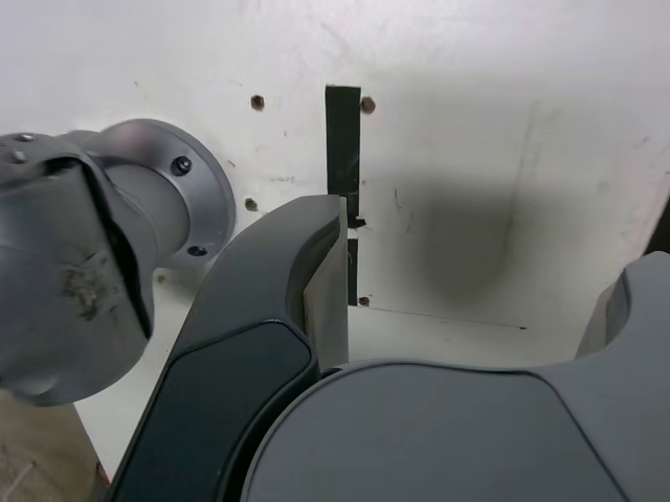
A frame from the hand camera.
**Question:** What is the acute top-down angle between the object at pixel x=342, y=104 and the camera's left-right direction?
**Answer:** around 87 deg

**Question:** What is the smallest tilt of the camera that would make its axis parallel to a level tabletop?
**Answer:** around 57 deg

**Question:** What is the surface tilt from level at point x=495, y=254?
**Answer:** around 0 deg

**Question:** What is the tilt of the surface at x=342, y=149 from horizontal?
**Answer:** around 0 deg

